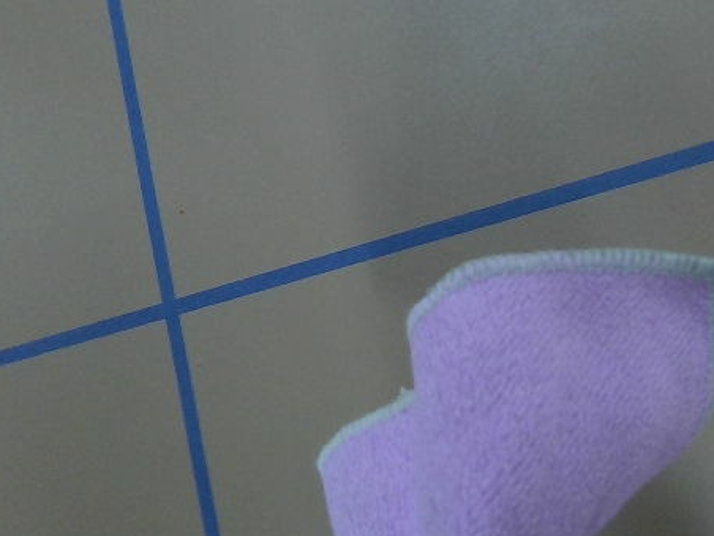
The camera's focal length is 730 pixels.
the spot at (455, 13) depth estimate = 41.1 centimetres
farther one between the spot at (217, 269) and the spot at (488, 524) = the spot at (217, 269)
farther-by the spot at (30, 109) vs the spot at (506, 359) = 33.2 centimetres
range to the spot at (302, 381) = 43.6 centimetres
